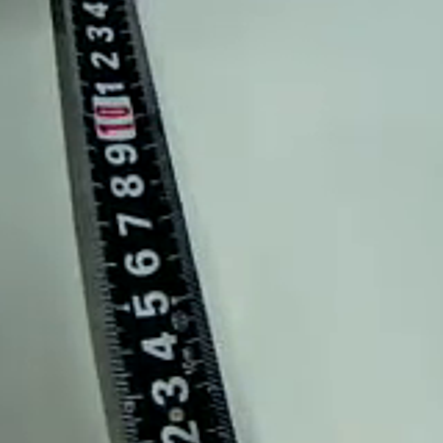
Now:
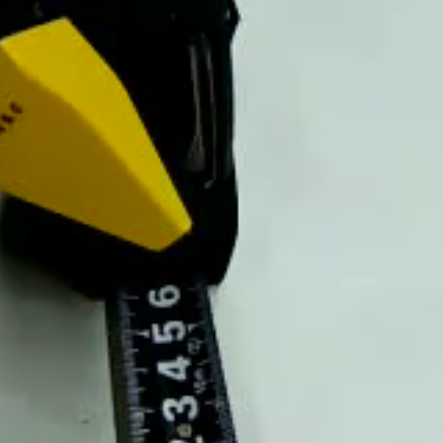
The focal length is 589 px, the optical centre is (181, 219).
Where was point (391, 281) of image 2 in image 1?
out of view
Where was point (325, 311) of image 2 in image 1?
out of view
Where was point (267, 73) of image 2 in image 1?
out of view
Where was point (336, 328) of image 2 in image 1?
out of view
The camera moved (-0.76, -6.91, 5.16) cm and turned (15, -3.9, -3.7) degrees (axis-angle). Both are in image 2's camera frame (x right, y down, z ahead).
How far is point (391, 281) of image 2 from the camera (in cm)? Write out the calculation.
In image 1: out of view, so can't triangulate
Depth by eye ≈ 16.0 cm
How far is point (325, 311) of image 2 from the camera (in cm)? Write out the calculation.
In image 1: out of view, so can't triangulate
Depth by eye ≈ 15.6 cm
